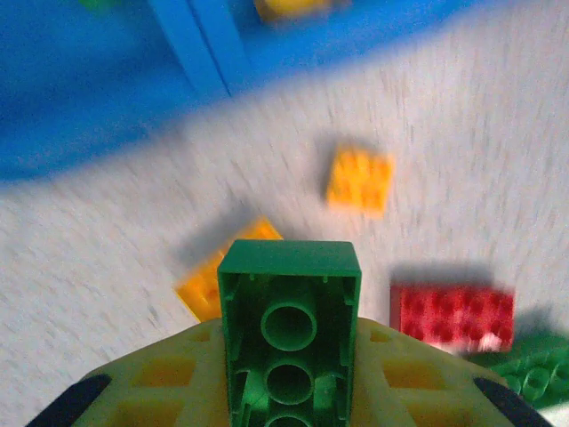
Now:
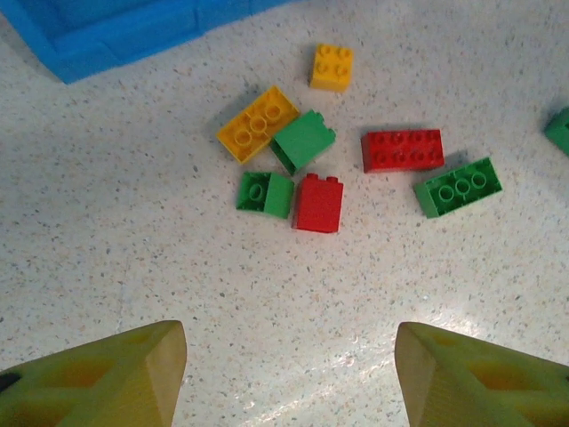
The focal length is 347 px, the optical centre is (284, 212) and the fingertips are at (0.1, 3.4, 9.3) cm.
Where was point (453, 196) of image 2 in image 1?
[520, 392]
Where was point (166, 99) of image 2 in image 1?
[117, 211]
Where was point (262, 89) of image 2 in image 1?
[253, 204]
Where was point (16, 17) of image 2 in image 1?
out of view
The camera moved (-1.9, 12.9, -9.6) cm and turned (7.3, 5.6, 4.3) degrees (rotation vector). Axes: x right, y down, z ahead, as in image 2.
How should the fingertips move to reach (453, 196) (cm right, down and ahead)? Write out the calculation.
In image 1: (520, 392)
Lens distortion: small
With the camera's turn undone = (520, 392) rotated by (-7.3, -5.6, -4.3) degrees = (502, 421)
Parallax in y = 421 − 196 = 225 px
Pixels from centre = 421 − 212 = 209 px
Depth = (focal length × move down − pixels from centre × move ahead) / parallax = (347 × 12.9 − 209 × (-9.6)) / 225 = (4476.3 − (-2006.4)) / 225 = 6482.7 / 225 = 28.8 cm
Right of the camera ≈ 14.2 cm
Down from the camera ≈ -1.4 cm
From the fingertips = (right, down, depth) − fingertips = (14.2, -1.4, 28.8) − (0.1, 3.4, 9.3) = (14.1, -4.8, 19.5) cm
Would the fingertips close on that exact spot? no
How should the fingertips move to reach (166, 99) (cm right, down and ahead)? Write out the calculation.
In image 1: (117, 211)
Lens distortion: small
With the camera's turn undone = (117, 211) rotated by (-7.3, -5.6, -4.3) degrees = (73, 271)
Parallax in y = 271 − 99 = 172 px
Pixels from centre = 271 − 212 = 59 px
Depth = (focal length × move down − pixels from centre × move ahead) / parallax = (347 × 12.9 − 59 × (-9.6)) / 172 = (4476.3 − (-566.4)) / 172 = 5042.7 / 172 = 29.3 cm
Right of the camera = (x − centre x) × depth / focal length = (166 − 284) × 29.3 / 347 = -10.0 cm
Down from the camera = (y − centre y) × depth / focal length = (99 − 212) × 29.3 / 347 = -9.5 cm
From the fingertips = (right, down, depth) − fingertips = (-10.0, -9.5, 29.3) − (0.1, 3.4, 9.3) = (-10.1, -12.9, 20.0) cm
Would the fingertips close on that exact spot? no
